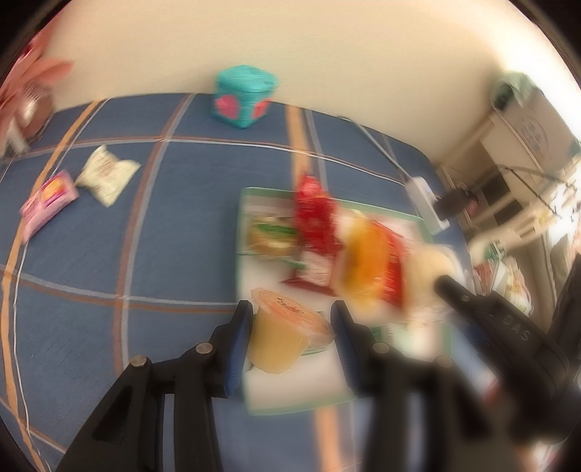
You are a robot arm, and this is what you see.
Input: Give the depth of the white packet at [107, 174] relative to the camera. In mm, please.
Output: The white packet at [107, 174] sits about 201 mm away.
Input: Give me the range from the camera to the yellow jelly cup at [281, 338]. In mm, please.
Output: The camera is 93 mm from the yellow jelly cup at [281, 338].
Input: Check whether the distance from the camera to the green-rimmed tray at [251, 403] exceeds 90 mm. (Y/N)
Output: Y.
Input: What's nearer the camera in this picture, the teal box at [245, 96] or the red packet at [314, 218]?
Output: The red packet is nearer the lens.
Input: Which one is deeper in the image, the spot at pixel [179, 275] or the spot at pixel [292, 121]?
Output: That would be the spot at pixel [292, 121].
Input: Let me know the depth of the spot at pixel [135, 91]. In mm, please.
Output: 281 mm from the camera.
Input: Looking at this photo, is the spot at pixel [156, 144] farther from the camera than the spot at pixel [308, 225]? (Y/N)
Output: Y.
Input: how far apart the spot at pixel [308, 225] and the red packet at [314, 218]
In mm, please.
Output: That's roughly 11 mm.
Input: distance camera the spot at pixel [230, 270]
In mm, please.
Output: Looks like 230 mm.
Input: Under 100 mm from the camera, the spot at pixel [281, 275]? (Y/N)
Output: N.
